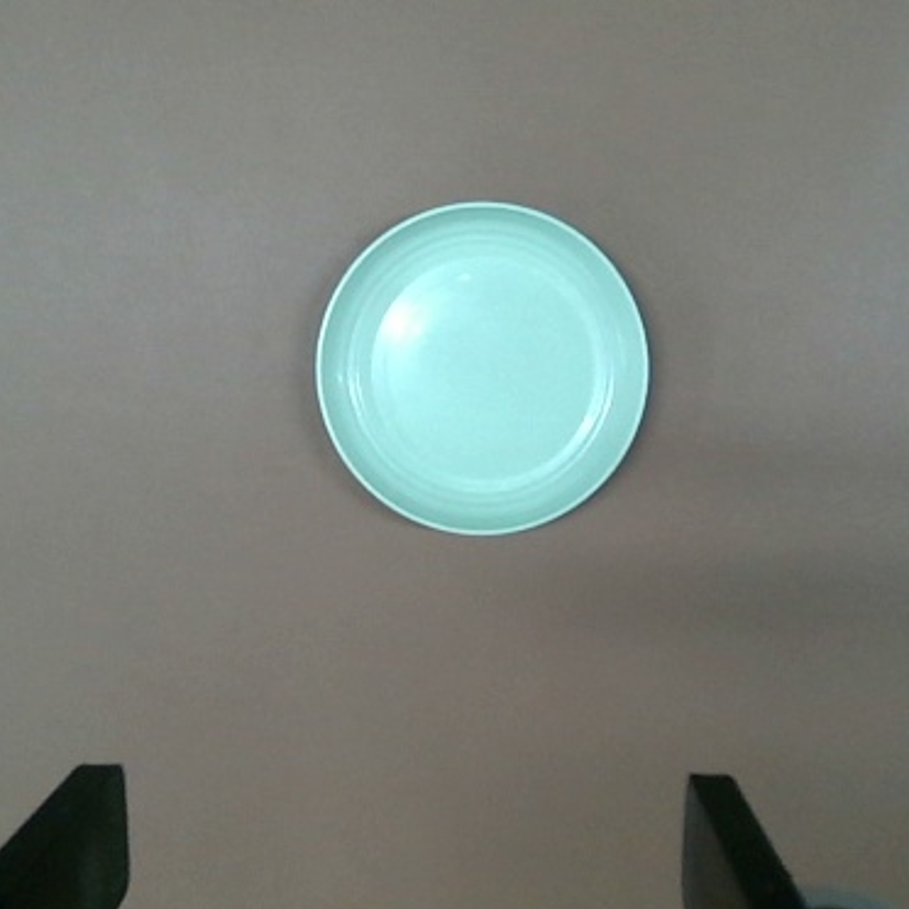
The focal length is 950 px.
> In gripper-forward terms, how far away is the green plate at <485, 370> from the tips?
43.5 cm
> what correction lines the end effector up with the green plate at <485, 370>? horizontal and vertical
2.1 cm right, then 8.2 cm up
